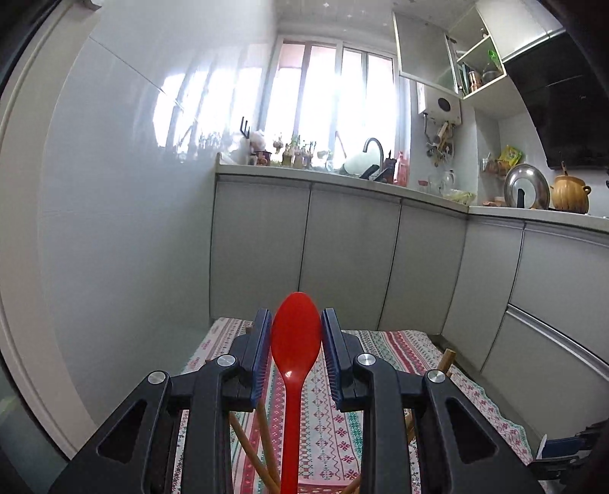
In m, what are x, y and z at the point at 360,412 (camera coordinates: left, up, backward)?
(-0.104, -0.259, -0.316)

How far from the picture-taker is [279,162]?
1.457 metres

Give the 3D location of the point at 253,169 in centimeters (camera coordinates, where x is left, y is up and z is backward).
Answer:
(17.8, 35.6, -89.6)

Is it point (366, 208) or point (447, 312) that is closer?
point (366, 208)

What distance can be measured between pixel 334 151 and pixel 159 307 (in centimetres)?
147.7

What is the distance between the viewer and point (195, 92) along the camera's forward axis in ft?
1.800

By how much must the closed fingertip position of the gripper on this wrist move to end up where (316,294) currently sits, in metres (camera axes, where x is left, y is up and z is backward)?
(-0.081, -0.131, -0.884)

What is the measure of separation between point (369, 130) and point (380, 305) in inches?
50.63

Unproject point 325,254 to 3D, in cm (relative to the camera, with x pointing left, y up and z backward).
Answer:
(-11.8, 1.1, -98.1)

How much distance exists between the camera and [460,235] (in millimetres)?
965

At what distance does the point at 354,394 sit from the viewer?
67 mm

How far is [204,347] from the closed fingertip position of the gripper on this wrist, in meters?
0.402

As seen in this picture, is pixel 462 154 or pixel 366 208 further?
pixel 462 154

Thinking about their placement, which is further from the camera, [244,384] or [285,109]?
[285,109]

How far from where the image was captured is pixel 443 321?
1.058m

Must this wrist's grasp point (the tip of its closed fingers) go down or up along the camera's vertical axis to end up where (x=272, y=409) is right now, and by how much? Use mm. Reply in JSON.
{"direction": "down", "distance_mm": 207}

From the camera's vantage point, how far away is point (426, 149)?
1397 millimetres

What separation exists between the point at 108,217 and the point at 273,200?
67.3cm

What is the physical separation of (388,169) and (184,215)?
4.382 feet

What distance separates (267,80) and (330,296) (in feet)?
5.300

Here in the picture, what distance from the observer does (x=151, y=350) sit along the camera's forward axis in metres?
0.529

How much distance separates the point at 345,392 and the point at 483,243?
44.66 inches

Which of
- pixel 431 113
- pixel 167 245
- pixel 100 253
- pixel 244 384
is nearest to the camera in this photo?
pixel 244 384

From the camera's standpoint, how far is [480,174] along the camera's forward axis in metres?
1.126

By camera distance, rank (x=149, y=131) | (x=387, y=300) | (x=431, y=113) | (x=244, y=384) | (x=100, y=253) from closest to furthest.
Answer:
(x=244, y=384)
(x=100, y=253)
(x=149, y=131)
(x=387, y=300)
(x=431, y=113)

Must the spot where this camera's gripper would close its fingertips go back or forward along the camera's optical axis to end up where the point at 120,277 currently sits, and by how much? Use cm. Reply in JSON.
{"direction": "forward", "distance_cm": 27.2}

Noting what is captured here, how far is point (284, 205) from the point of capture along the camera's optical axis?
3.092 feet
